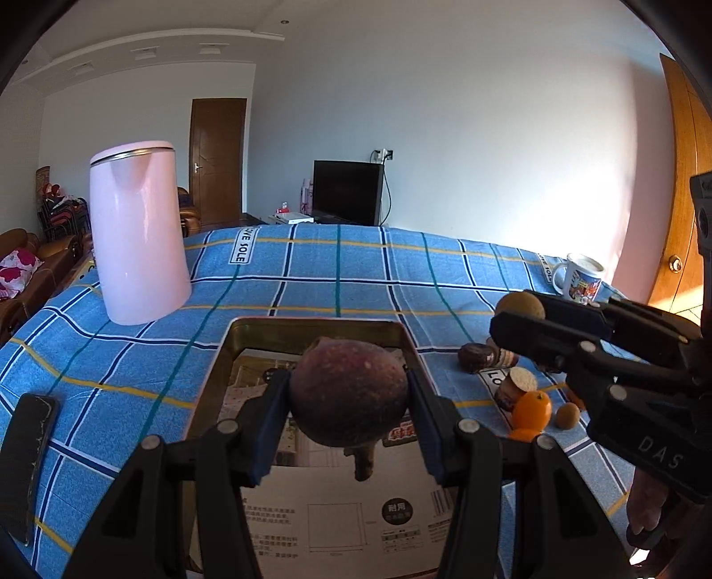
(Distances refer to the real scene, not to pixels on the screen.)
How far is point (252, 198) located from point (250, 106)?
1.589 m

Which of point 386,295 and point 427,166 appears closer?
point 386,295

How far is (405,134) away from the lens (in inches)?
57.47

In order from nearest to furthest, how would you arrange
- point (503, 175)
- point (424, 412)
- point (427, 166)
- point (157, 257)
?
point (424, 412) → point (157, 257) → point (503, 175) → point (427, 166)

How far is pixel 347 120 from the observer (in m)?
1.814

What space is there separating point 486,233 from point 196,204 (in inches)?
156.22

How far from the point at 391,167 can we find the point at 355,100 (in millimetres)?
716

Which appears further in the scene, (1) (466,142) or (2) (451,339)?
(1) (466,142)

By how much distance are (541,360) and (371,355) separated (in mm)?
71

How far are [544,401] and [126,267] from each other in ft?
1.434

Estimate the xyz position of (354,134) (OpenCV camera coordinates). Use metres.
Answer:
(0.052, -1.312, 1.807)

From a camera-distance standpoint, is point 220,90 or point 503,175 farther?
point 220,90

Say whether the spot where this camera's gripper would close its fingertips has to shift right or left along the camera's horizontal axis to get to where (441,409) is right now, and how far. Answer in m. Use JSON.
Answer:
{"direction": "right", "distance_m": 0.033}

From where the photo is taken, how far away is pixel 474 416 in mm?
197

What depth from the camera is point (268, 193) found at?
328.7 centimetres

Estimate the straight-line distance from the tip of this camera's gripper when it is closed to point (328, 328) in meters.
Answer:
0.111

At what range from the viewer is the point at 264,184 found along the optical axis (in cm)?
334.4

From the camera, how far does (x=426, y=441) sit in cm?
8.1

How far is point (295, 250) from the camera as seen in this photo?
0.424 metres

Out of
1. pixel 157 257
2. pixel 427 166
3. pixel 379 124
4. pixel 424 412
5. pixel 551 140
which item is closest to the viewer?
pixel 424 412

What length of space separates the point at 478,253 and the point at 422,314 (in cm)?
22.9

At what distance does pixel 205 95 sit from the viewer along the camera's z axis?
2716 mm

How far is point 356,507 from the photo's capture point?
13.0 cm

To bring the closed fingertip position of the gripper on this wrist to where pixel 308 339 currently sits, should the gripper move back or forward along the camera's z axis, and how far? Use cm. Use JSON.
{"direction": "forward", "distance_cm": 11.3}

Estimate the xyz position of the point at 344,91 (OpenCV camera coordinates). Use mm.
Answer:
(-29, -1745, 1732)

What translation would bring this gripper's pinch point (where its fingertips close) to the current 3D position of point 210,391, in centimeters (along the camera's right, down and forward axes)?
(-9.2, 2.3, 2.9)

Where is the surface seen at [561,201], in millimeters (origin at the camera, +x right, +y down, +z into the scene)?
(958, -462, 878)
